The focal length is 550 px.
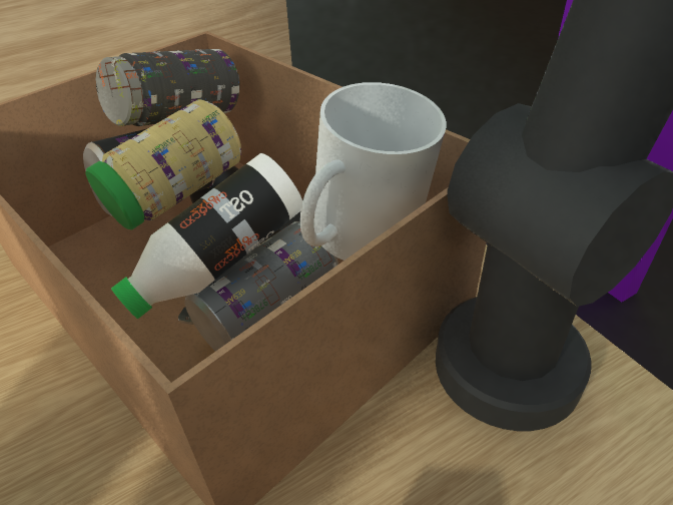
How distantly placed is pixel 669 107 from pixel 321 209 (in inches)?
9.39

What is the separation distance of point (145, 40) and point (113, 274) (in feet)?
1.141

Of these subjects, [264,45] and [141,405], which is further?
[264,45]

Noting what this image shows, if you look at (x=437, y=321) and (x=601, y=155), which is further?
(x=437, y=321)

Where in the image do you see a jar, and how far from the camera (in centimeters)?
(164, 84), 51.1 centimeters

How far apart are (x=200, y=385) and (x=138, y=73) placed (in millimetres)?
333

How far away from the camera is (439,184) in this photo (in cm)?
48.4

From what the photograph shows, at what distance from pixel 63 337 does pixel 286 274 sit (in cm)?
24.3

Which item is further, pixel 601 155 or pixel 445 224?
pixel 445 224

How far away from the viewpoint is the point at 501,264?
0.372m

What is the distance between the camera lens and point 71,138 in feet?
1.904

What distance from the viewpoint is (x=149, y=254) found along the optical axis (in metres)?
0.396

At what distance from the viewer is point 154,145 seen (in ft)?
1.483

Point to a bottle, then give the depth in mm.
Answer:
[211,235], 398 mm

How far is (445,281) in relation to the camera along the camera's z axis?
0.458 meters

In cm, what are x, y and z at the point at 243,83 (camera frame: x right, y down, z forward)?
(-10.7, -19.5, 63.1)

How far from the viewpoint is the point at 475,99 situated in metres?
2.770

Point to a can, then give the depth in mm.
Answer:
(257, 286), 433 mm

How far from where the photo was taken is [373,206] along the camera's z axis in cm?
40.0

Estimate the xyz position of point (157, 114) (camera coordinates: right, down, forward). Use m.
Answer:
(-0.171, -0.132, 0.520)
